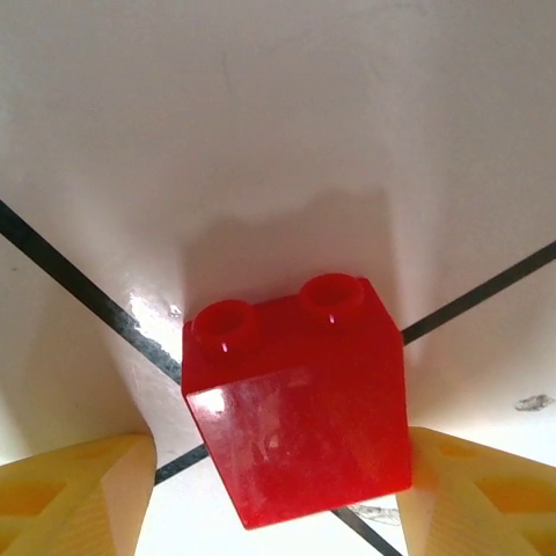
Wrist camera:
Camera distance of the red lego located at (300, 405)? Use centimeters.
6.8 cm or so.
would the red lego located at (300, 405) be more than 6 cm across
no
